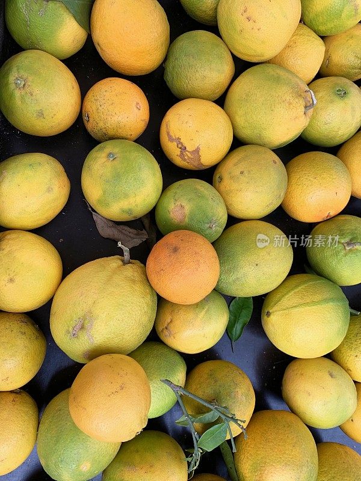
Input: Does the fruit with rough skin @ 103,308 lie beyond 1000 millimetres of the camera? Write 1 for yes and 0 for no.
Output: 0
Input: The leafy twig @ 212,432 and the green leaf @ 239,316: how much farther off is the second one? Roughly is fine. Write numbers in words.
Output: One hundred seventeen millimetres.
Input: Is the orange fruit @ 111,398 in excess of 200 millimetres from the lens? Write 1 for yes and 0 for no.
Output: 1
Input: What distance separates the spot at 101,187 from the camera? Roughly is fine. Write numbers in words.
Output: Four hundred eighty-six millimetres.
